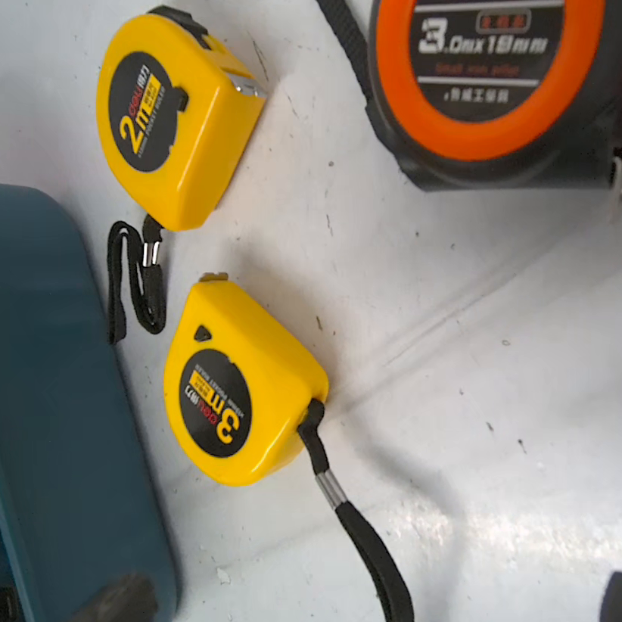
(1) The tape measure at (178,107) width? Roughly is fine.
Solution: ~2 in.
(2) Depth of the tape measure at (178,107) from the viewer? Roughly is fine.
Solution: ~6 in.
